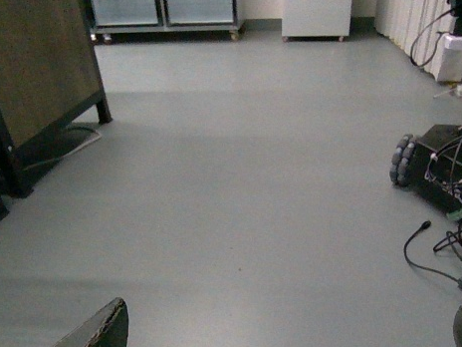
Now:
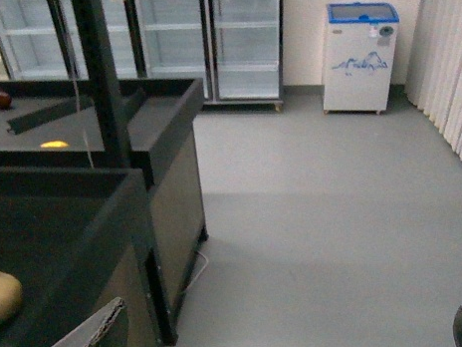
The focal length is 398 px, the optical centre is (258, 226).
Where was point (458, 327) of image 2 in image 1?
on the gripper
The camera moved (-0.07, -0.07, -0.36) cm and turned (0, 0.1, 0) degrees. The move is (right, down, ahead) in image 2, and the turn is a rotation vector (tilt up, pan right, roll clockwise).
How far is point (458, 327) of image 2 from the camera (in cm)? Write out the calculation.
Same point in image 1: it moves with the camera, so can't triangulate
Depth by eye: about 9.9 cm
